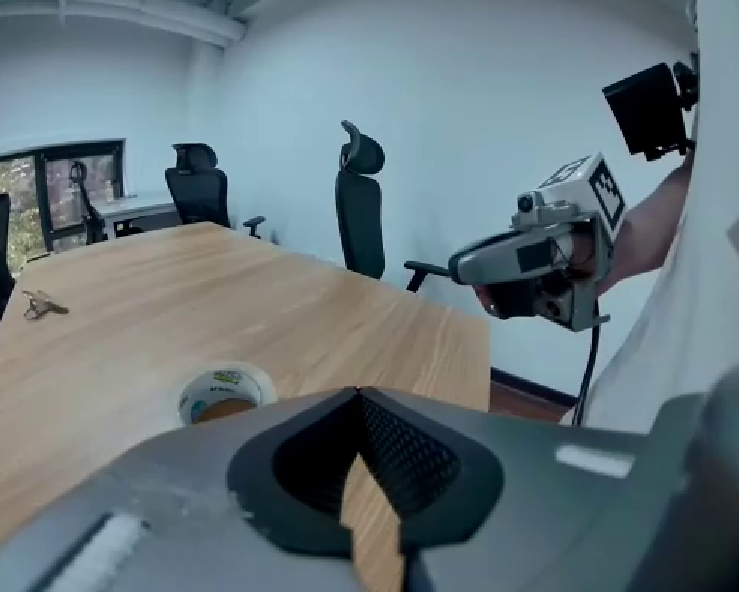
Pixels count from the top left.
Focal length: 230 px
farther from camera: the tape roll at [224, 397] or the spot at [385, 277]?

The spot at [385, 277]

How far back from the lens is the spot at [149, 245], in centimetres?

54.8 centimetres

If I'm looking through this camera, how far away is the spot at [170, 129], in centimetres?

147.6 centimetres

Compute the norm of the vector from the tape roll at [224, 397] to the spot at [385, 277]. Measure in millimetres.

1266 millimetres

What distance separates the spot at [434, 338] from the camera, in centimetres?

42.1 centimetres

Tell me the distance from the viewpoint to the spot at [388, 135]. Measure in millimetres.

1091 millimetres

